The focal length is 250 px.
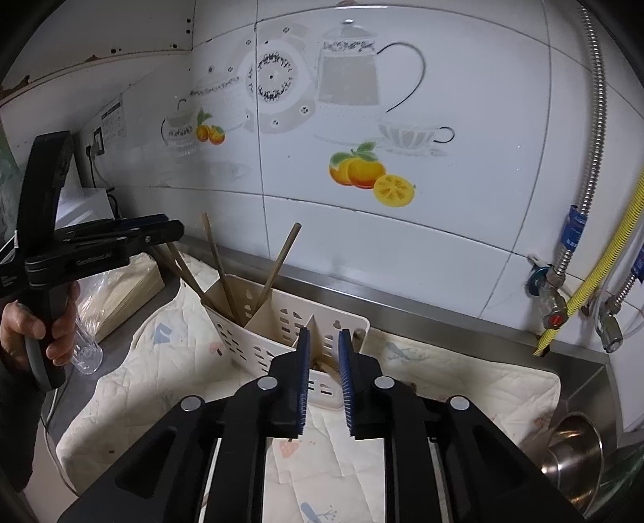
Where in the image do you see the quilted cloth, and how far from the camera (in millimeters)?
(463, 382), 297 millimeters

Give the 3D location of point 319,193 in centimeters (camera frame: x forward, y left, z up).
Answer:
(30.0, 0.3, 8.4)

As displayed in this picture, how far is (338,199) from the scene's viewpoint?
0.292m

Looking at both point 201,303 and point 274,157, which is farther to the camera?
point 274,157

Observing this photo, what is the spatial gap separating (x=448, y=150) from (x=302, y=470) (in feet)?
1.306

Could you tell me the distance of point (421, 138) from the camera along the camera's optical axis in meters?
0.214

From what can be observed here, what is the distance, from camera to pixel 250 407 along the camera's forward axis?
0.194 ft

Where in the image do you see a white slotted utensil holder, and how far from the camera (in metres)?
(257,350), 0.262 metres

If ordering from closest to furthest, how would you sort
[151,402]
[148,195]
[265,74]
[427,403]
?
[427,403] < [265,74] < [151,402] < [148,195]

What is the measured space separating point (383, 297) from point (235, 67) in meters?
0.373

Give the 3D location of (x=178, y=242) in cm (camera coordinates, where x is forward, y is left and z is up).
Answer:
(44.9, 29.3, 4.2)

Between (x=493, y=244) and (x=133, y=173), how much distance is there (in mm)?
710

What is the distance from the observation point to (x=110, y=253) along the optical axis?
119mm

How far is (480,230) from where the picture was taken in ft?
0.772

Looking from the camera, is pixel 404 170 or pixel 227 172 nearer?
pixel 404 170

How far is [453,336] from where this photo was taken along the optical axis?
0.294 m

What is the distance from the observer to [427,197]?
0.246 m

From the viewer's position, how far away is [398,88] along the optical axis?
0.638ft

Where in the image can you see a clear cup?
[87,355]

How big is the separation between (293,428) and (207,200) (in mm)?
408

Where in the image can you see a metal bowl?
(572, 451)
